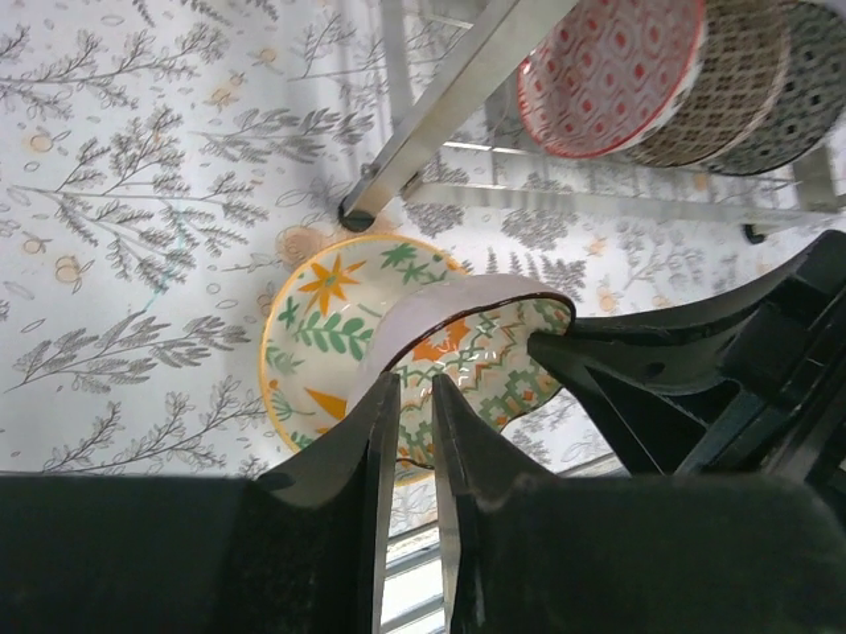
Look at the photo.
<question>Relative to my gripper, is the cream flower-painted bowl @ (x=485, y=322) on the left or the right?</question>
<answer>Going by the photo, right.</answer>
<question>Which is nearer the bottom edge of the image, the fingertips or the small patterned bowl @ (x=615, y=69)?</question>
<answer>The fingertips are nearer the bottom of the image than the small patterned bowl @ (x=615, y=69).</answer>
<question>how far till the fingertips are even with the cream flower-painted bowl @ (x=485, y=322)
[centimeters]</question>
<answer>Still 6.4 cm.</answer>
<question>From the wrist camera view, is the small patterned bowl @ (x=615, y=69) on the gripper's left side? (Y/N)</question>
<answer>N</answer>
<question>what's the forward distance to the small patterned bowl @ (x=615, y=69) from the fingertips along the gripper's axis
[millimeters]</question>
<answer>231 mm along the approach axis.</answer>
